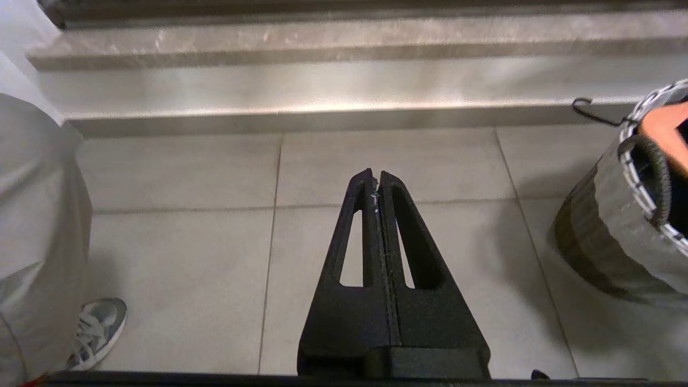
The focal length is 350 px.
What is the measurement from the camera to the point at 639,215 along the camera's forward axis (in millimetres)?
489

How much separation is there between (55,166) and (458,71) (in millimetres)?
786

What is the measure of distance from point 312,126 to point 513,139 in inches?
21.20

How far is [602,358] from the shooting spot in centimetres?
65.9

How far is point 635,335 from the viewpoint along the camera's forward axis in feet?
2.224

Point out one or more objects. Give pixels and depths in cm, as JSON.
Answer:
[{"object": "light grey trouser leg", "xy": [37, 226], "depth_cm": 30.5}, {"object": "grey laced shoe", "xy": [99, 331], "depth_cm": 68.2}]

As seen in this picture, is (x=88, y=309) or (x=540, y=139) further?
(x=540, y=139)

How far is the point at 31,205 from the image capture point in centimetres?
30.2

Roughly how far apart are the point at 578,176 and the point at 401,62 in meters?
0.525

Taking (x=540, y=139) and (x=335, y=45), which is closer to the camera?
(x=335, y=45)

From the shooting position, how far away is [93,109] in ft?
2.989

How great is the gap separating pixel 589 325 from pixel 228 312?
2.377ft

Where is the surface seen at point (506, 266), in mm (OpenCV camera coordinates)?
(349, 155, 760)

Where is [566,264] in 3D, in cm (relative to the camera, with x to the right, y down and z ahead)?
(47.9, 15.1, 75.6)

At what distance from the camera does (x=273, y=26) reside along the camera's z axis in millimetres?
782

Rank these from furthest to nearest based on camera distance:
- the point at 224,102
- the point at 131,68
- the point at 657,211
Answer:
the point at 224,102
the point at 131,68
the point at 657,211

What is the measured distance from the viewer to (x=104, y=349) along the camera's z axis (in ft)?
2.263

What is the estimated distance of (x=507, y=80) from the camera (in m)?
0.857
